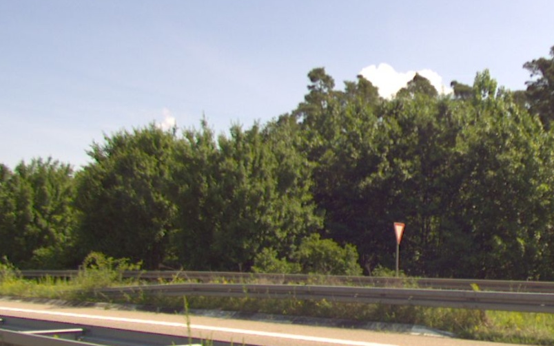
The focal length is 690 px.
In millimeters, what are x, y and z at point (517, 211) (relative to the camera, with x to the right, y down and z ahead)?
(11621, 1753, 32095)

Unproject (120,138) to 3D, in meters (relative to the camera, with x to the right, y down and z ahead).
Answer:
(-8.61, -1.79, 41.02)

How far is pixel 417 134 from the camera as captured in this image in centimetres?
3783

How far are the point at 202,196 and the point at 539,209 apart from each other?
16447 millimetres

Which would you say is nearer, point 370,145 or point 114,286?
point 114,286

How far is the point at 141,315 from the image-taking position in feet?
56.0

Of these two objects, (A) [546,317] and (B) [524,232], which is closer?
(A) [546,317]

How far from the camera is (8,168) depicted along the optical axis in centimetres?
4882

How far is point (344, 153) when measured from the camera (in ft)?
145

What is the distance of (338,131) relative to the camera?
42.1m

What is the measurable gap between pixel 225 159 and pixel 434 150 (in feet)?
37.1

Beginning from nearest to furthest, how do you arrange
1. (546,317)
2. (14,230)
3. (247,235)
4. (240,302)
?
(546,317) → (240,302) → (247,235) → (14,230)

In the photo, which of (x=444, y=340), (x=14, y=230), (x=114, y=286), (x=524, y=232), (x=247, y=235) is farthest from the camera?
(x=14, y=230)

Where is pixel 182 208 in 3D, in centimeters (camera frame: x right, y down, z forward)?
(-458, 178, 3550)

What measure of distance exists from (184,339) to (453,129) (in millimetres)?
27402

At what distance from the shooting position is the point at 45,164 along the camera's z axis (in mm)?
49370

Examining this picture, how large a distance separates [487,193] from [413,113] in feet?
24.9

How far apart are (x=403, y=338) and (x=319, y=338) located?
1395 mm

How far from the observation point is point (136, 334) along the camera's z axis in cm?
1313

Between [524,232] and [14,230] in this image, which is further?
[14,230]

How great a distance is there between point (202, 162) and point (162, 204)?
5164mm

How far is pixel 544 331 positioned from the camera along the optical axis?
1029cm

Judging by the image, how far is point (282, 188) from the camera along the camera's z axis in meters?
35.1
